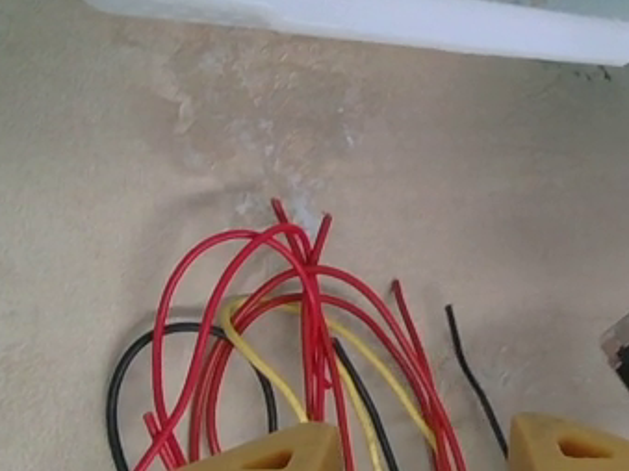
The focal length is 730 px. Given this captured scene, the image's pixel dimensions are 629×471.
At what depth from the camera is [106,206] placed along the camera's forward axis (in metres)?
0.257

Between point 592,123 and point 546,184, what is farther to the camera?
point 592,123

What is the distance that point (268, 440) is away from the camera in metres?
0.087

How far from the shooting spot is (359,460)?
28.9 centimetres

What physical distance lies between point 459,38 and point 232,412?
15.3cm

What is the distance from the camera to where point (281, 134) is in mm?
292

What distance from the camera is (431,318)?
314mm

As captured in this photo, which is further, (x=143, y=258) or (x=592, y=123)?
(x=592, y=123)

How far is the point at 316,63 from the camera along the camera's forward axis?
304mm

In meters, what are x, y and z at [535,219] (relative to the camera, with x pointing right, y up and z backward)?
(0.110, 0.008, -0.351)

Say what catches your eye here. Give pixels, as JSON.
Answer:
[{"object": "yellow wire", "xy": [271, 373]}]

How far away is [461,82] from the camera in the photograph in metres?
0.341

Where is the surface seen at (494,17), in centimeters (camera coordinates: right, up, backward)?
(5.4, 6.6, -21.0)

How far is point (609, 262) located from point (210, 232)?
0.221 metres

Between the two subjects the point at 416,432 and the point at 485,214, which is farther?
the point at 485,214

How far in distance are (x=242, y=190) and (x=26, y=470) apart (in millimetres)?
115

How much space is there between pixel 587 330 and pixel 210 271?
7.84 inches

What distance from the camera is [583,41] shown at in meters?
0.230
